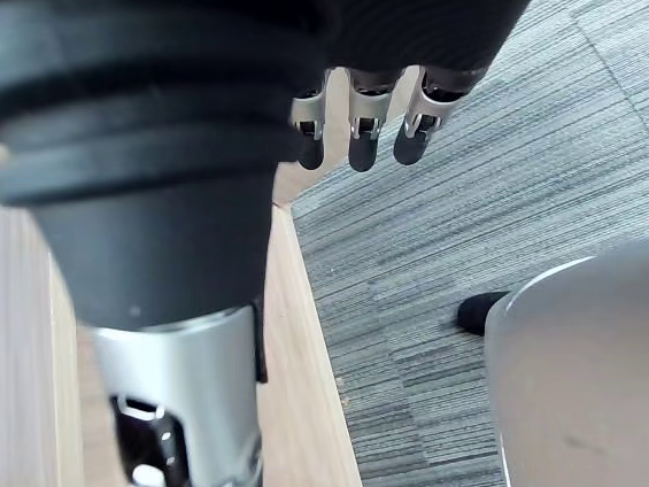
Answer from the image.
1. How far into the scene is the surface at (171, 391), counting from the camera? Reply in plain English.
The depth of the surface at (171, 391) is 6.2 centimeters.
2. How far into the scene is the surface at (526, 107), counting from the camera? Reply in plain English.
The depth of the surface at (526, 107) is 63.3 centimeters.
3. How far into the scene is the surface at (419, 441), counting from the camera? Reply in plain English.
The depth of the surface at (419, 441) is 57.1 centimeters.
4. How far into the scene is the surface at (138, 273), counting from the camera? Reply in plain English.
The depth of the surface at (138, 273) is 5.6 centimeters.
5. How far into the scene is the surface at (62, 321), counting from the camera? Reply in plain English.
The depth of the surface at (62, 321) is 26.8 centimeters.
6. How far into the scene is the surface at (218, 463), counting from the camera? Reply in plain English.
The depth of the surface at (218, 463) is 6.7 centimeters.
